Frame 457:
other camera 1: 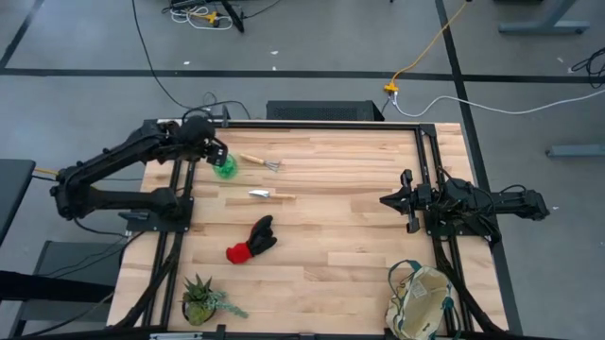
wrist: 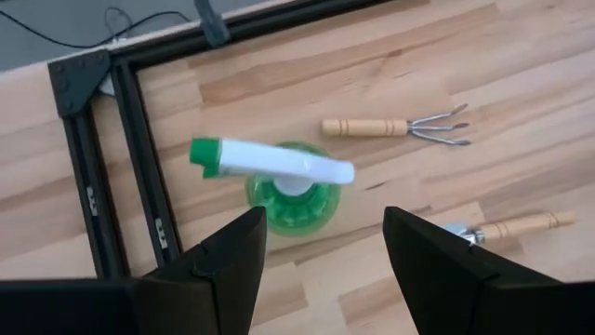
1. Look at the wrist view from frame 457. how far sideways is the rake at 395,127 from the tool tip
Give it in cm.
9.1 cm right
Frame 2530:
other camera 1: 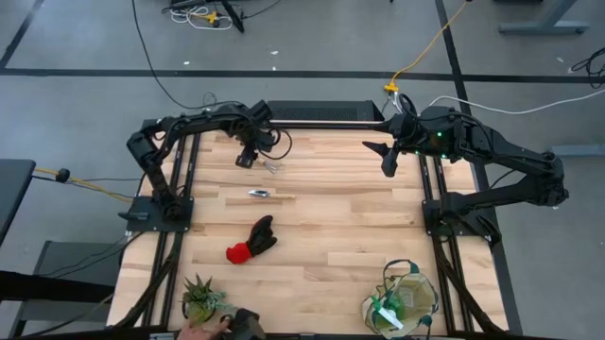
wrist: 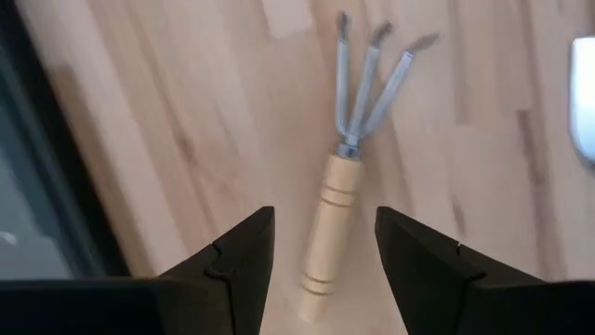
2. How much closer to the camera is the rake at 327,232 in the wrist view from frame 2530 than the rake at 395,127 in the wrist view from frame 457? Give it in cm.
15.9 cm
